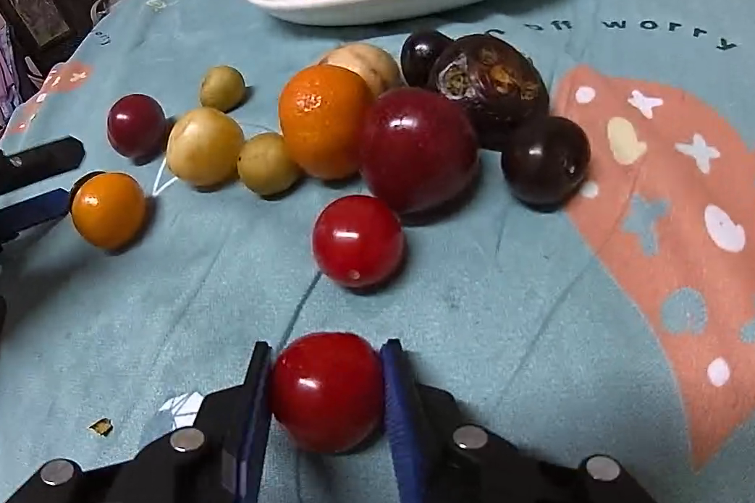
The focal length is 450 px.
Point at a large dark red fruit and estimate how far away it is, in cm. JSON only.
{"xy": [420, 150], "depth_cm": 13.0}
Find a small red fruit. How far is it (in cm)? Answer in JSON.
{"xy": [328, 399], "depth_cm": 10.3}
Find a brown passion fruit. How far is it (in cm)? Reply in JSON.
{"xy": [488, 78], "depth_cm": 14.4}
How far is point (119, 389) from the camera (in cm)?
14.8
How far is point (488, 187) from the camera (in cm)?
14.7
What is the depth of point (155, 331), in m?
0.16
